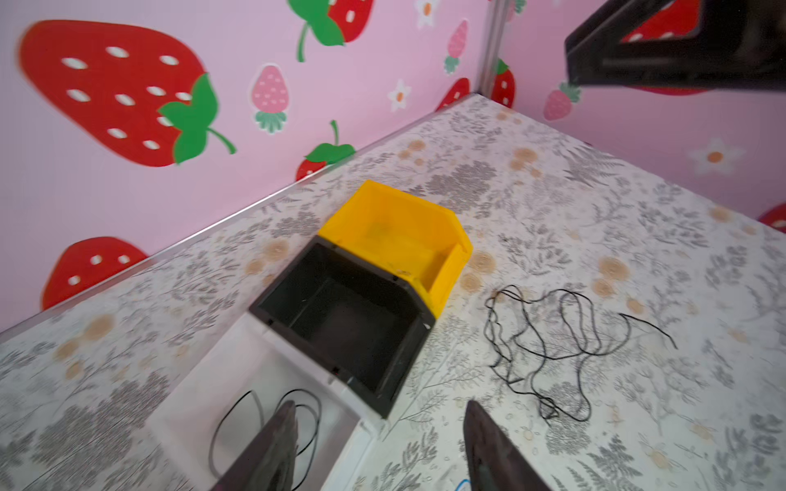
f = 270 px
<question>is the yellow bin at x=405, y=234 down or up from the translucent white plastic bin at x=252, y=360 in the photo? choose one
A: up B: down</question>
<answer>A</answer>
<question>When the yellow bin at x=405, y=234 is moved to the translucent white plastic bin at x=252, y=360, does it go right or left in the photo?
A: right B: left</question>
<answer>B</answer>
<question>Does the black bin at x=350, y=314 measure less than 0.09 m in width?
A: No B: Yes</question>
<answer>A</answer>
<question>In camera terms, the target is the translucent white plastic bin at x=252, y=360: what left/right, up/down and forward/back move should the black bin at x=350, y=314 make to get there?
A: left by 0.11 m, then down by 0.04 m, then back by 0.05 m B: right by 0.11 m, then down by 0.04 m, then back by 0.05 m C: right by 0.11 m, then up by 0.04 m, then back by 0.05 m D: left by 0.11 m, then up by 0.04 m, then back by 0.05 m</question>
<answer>A</answer>
